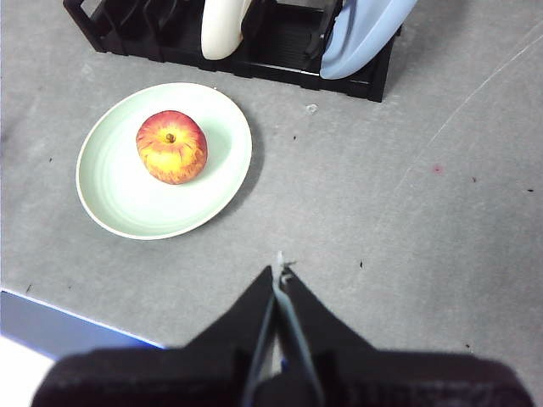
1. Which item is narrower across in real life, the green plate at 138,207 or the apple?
the apple
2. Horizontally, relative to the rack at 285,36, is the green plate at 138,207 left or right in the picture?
left
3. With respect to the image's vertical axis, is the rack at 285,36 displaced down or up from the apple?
up
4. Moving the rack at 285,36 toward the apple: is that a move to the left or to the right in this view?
left
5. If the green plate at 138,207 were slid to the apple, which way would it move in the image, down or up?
up
